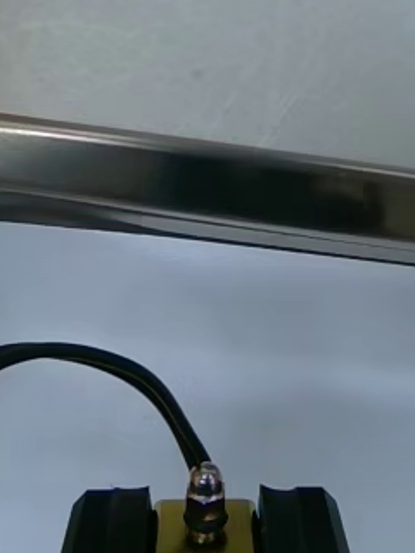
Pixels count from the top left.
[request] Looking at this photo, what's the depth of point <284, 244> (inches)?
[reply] 5.4 inches
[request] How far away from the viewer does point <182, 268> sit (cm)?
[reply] 14.1 centimetres
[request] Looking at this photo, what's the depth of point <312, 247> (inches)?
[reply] 5.4 inches
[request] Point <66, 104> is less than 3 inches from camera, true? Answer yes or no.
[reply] no
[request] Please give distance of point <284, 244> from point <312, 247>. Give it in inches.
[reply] 0.2 inches
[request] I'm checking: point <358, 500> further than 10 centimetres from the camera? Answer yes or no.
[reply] yes
